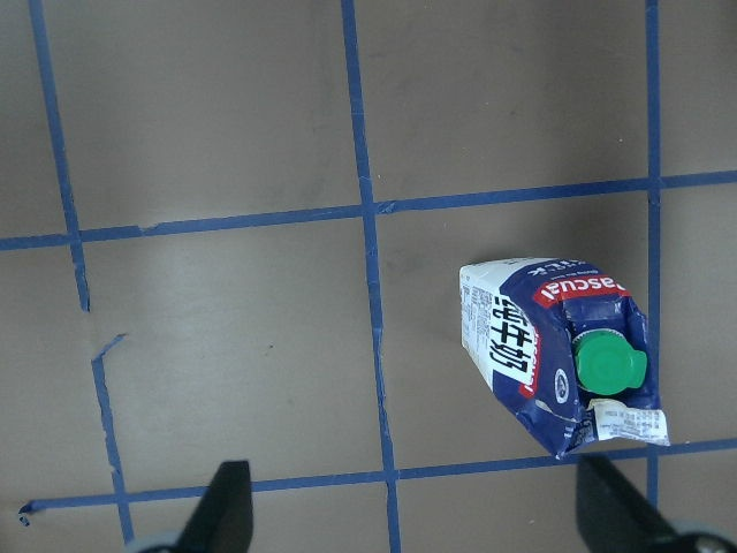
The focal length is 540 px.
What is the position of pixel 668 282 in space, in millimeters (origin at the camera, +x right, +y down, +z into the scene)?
(253, 5, 455)

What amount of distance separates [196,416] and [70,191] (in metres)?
0.22

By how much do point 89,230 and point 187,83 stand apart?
0.15 m

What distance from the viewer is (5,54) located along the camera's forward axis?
1.374 ft

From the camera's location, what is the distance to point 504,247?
449 mm

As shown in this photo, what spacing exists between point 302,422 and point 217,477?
0.35m

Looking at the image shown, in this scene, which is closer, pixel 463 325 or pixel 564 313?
pixel 564 313

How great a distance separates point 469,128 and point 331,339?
8.24 inches

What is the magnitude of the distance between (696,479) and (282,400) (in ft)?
1.26

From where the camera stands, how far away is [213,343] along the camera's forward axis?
46.0 centimetres

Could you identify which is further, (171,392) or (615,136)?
(171,392)

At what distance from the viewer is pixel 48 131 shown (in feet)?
1.41

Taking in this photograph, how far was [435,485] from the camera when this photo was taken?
1.593ft

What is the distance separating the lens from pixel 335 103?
0.43m

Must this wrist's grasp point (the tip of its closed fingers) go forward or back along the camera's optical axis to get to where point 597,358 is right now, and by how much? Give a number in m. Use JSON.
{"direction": "forward", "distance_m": 0.107}

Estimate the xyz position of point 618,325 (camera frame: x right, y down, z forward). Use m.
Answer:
(0.129, 0.025, 0.278)

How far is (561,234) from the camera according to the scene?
0.45m

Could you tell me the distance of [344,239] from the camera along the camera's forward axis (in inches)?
17.56

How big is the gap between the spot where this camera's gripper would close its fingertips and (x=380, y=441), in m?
0.33

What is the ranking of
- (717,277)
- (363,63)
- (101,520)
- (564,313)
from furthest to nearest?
(101,520) → (717,277) → (363,63) → (564,313)

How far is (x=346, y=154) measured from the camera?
1.426 feet

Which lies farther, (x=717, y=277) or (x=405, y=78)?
(x=717, y=277)

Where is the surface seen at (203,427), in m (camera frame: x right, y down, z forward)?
(-0.148, 0.134, 0.473)

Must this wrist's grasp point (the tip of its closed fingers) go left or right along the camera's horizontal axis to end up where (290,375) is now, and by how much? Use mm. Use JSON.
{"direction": "left", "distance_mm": 81}

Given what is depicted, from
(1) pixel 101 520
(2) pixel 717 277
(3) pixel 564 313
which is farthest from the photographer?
(1) pixel 101 520

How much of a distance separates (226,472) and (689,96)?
0.46 m

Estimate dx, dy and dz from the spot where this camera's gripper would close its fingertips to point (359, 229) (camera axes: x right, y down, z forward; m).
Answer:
(-0.021, -0.096, 0.285)
